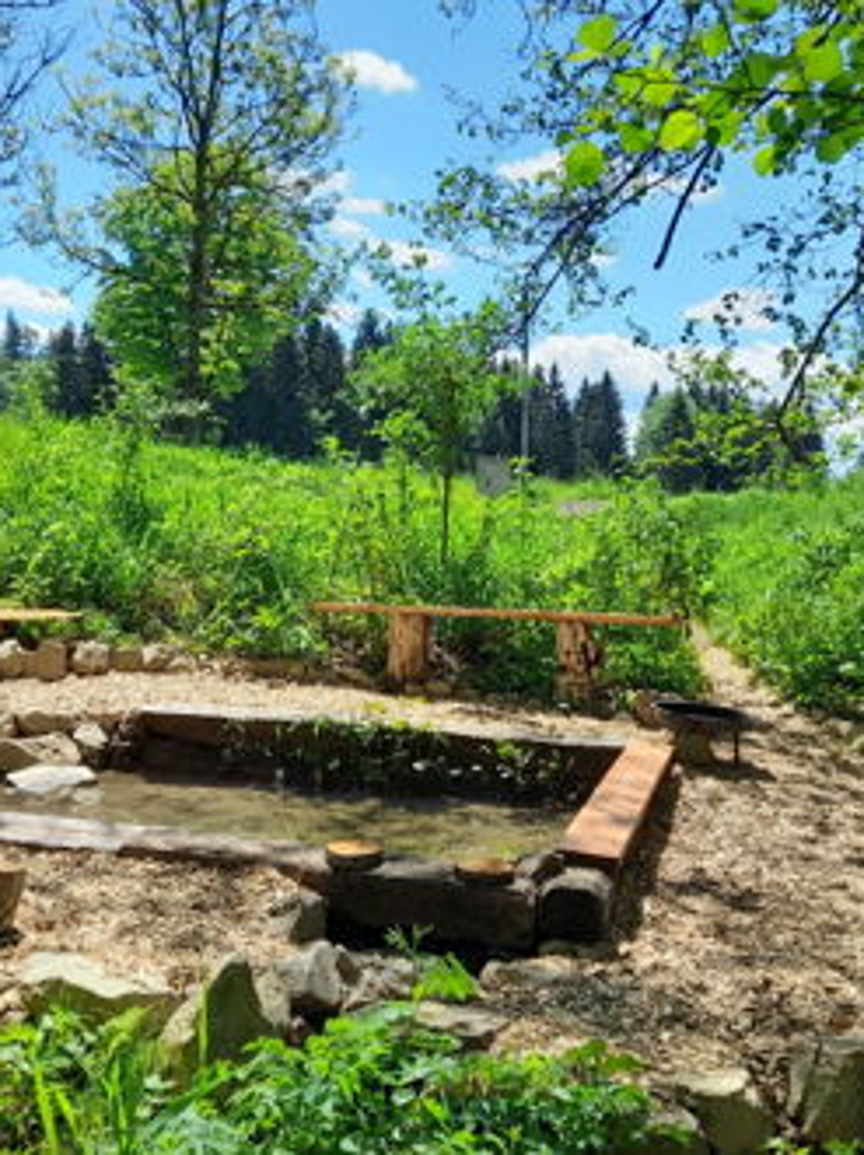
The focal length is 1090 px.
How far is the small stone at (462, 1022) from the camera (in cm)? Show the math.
Edges: (415, 1011), (502, 1032)
Actual size ≈ 20.0 cm
Size in pixels = √((502 − 415)² + (1032 − 1011)²) = 89 px
Distance from the camera = focal length × actual size ÷ size in pixels = 1090 × 20.0 ÷ 89 = 244.9 cm
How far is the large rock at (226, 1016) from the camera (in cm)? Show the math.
Edges: (158, 1046), (266, 1003)
Actual size ≈ 23.3 cm
Size in pixels = √((266 − 158)² + (1046 − 1003)²) = 116 px
Distance from the camera = focal length × actual size ÷ size in pixels = 1090 × 23.3 ÷ 116 = 218.9 cm
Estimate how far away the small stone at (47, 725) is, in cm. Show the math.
Edges: (14, 722), (80, 719)
Actual size ≈ 37.0 cm
Size in pixels = √((80 − 14)² + (722 − 719)²) = 66 px
Distance from the camera = focal length × actual size ÷ size in pixels = 1090 × 37.0 ÷ 66 = 611.1 cm
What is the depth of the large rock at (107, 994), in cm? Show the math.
Edges: (15, 973), (178, 1002)
Actual size ≈ 37.8 cm
Size in pixels = √((178 − 15)² + (1002 − 973)²) = 166 px
Distance from the camera = focal length × actual size ÷ size in pixels = 1090 × 37.8 ÷ 166 = 248.2 cm
